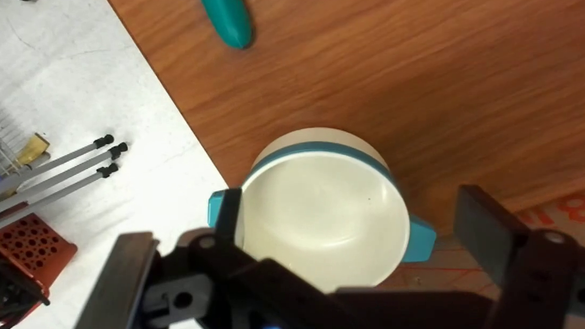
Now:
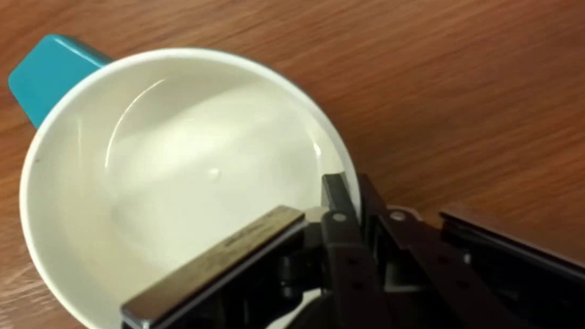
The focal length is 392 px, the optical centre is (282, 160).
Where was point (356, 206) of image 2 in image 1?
on the gripper
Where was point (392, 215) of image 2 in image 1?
on the gripper
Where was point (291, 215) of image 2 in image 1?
moved
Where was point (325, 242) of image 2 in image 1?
on the gripper
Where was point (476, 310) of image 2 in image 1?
on the gripper
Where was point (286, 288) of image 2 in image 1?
on the gripper
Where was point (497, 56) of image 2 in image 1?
out of view
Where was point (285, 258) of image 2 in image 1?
on the gripper
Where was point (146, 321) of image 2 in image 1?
on the gripper
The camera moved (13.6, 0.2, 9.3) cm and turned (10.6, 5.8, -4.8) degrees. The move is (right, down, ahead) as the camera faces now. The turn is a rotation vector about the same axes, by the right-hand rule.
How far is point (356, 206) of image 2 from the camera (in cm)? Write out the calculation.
Match in image 1: it moves with the camera, so can't triangulate
Depth ≈ 14.6 cm
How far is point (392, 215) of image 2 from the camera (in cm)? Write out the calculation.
Match in image 1: it moves with the camera, so can't triangulate
Depth ≈ 13.2 cm
